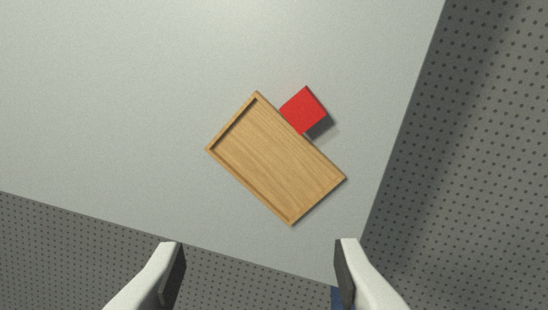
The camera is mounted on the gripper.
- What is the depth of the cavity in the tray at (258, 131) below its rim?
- Approximately 1.0 cm
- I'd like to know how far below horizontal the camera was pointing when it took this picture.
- Approximately 71°
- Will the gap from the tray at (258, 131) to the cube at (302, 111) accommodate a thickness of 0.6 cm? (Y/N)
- N
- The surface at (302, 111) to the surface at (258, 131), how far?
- Approximately 8.0 cm
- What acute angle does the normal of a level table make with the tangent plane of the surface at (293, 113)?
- Approximately 90°
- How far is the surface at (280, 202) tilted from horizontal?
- Approximately 0°
